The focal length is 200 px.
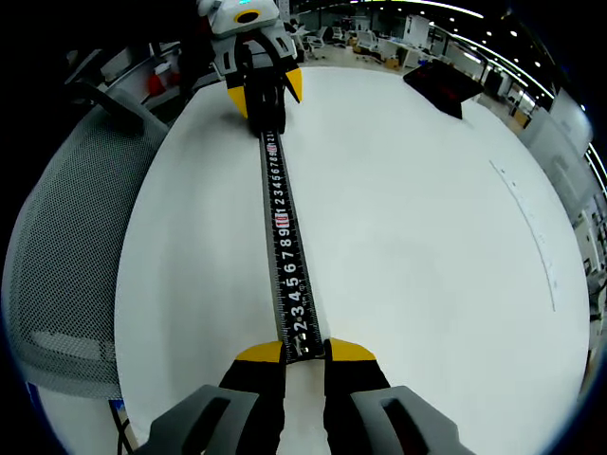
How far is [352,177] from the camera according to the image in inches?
7.48

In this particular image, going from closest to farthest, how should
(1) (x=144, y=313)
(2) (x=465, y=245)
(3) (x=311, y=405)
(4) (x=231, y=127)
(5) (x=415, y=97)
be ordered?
(3) (x=311, y=405)
(1) (x=144, y=313)
(2) (x=465, y=245)
(4) (x=231, y=127)
(5) (x=415, y=97)

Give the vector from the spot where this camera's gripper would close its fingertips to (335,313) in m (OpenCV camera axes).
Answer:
(0.017, -0.011, 0.009)

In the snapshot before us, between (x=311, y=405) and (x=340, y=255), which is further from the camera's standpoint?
(x=340, y=255)

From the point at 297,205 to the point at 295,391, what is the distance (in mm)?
150

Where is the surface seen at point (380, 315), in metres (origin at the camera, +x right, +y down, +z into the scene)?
(0.055, 0.054, 0.133)

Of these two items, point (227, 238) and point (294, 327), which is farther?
point (227, 238)

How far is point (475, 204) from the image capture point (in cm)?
18.2

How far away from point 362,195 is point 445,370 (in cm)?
17.5

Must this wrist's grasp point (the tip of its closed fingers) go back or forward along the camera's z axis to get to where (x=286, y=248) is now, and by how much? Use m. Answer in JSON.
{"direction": "forward", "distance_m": 0.021}

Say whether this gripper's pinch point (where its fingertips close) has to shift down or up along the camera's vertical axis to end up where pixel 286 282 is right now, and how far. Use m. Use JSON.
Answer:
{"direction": "up", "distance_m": 0.034}

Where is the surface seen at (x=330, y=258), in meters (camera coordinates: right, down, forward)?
(0.019, 0.013, 0.153)

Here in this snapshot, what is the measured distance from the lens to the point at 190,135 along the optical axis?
0.792ft

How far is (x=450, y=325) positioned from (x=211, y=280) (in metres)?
0.20

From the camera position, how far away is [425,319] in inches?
5.10

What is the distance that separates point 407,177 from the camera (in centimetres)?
19.3

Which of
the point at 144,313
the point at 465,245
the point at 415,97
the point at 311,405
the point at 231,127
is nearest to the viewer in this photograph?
the point at 311,405

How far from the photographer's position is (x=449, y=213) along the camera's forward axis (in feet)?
0.57

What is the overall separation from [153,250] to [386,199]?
0.23 metres

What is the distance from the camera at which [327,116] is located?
0.805 feet

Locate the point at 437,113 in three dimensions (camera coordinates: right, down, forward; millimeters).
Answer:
(273, -267, 286)

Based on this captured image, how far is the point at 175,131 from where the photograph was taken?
254 mm

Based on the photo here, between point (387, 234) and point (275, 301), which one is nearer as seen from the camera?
point (275, 301)

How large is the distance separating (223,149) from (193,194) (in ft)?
0.24

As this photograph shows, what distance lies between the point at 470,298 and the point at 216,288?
0.22 meters

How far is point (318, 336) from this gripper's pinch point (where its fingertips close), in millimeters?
13

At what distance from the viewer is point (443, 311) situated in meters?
0.13
